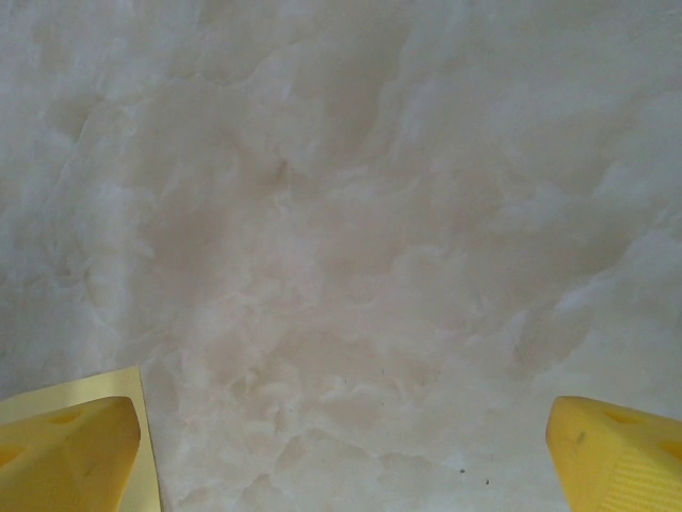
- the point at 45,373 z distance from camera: 24.6 centimetres
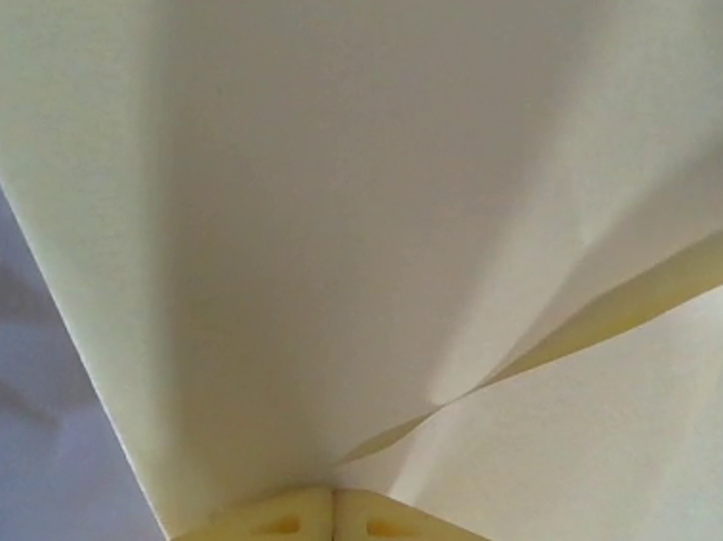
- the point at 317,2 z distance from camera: 7.6 centimetres
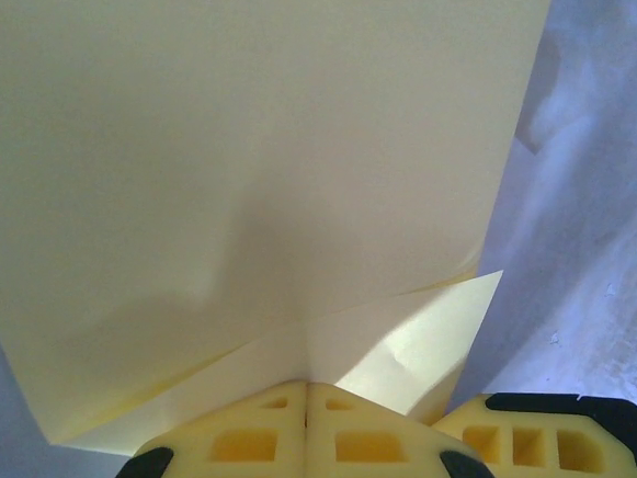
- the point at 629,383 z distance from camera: 34.6 centimetres
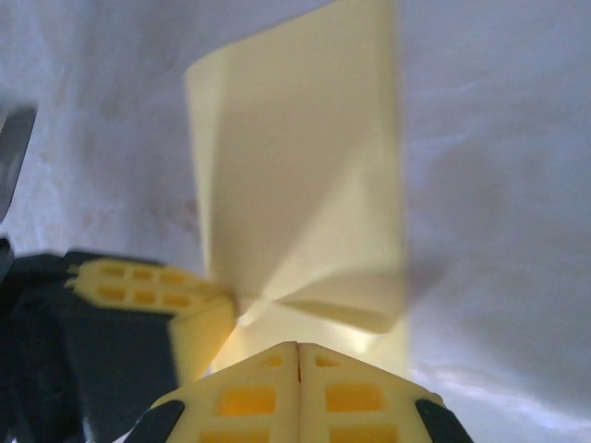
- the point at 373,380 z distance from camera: 7.0 centimetres
